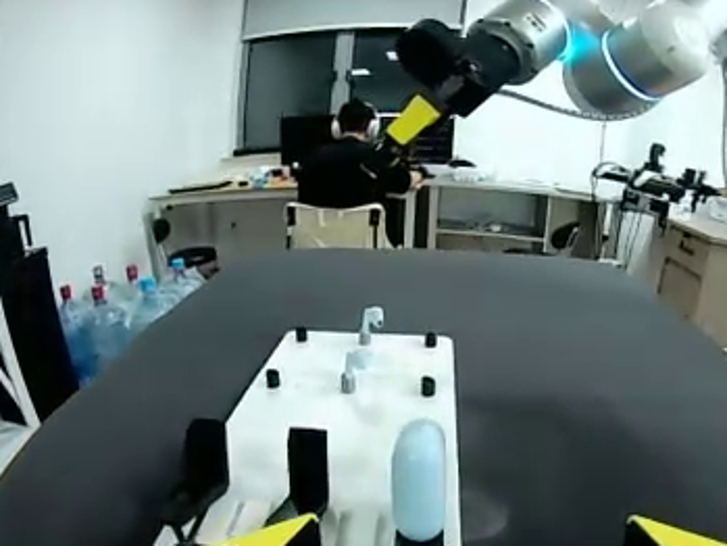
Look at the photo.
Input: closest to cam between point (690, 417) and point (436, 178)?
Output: Point (690, 417).
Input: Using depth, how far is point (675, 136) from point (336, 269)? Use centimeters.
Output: Approx. 289.6 centimetres.
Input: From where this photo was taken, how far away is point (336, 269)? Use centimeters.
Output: Approx. 66.5 centimetres.
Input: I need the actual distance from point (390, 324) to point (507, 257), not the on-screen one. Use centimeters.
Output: Approx. 35.3 centimetres.
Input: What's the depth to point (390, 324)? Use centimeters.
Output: Approx. 45.9 centimetres.
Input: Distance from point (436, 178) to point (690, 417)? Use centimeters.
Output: Approx. 226.4 centimetres.
